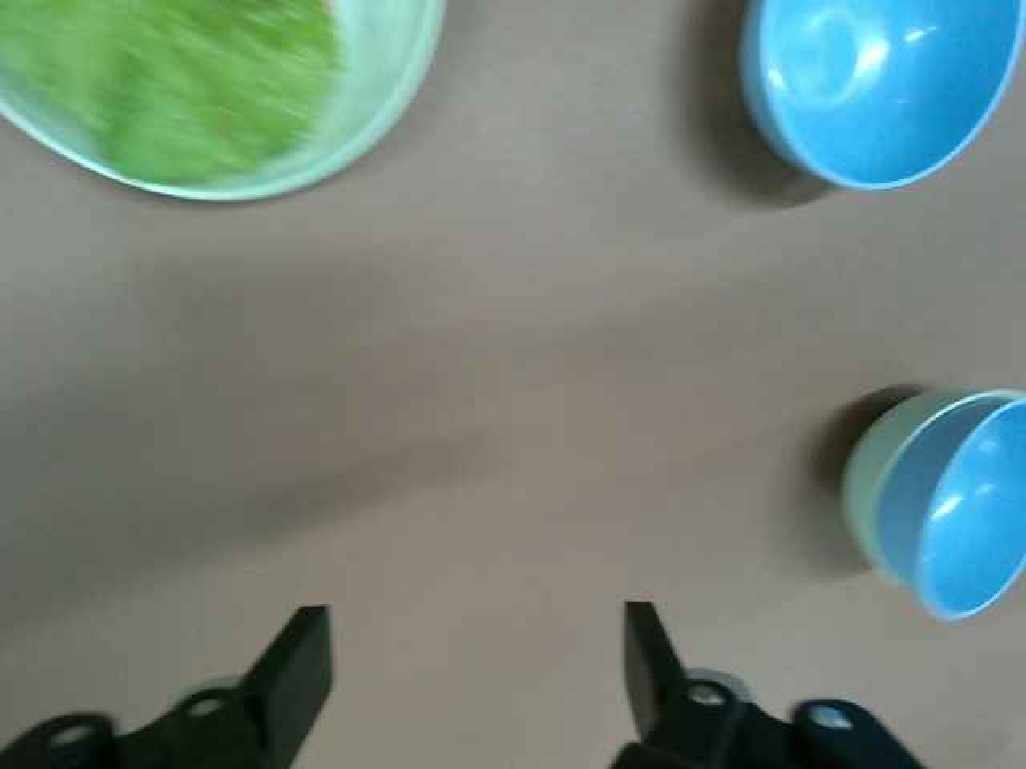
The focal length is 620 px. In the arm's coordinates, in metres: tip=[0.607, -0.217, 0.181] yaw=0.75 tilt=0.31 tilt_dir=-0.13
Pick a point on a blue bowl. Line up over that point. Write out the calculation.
Blue bowl: pixel (949, 551)
Going straight down, the gripper lands at: (428, 398)
Offset right in the image ≈ 0.324 m
Offset up in the image ≈ -0.122 m
Image right, in the arm's axes = (cos(yaw), sin(yaw)) = (cos(0.75), sin(0.75)) = (0.732, 0.682)
Image up, in the arm's axes = (-sin(yaw), cos(yaw)) = (-0.682, 0.732)
Move = offset right * image right + offset up * image up = 0.324 * (0.732, 0.682) + (-0.122) * (-0.682, 0.732) = (0.320, 0.132) m
Target = tip + move = (0.607, -0.217) + (0.320, 0.132) = (0.927, -0.085) m
Length of the move = sqrt(0.320^2 + 0.132^2) = 0.346 m
Lined up before moving (within 0.02 m)? 0.346 >= 0.02, so no
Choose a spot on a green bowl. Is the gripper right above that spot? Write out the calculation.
Green bowl: pixel (390, 36)
Going straight down, the gripper lands at: (428, 398)
Offset right in the image ≈ -0.007 m
Offset up in the image ≈ 0.175 m
Image right, in the arm's axes = (cos(yaw), sin(yaw)) = (cos(0.75), sin(0.75)) = (0.732, 0.682)
Image up, in the arm's axes = (-sin(yaw), cos(yaw)) = (-0.682, 0.732)
Move = offset right * image right + offset up * image up = -0.007 * (0.732, 0.682) + 0.175 * (-0.682, 0.732) = (-0.124, 0.123) m
Target = tip + move = (0.607, -0.217) + (-0.124, 0.123) = (0.483, -0.094) m
Length of the move = sqrt((-0.124)^2 + 0.123^2) = 0.175 m
Lined up (within 0.02 m)? 0.175 >= 0.02, so no
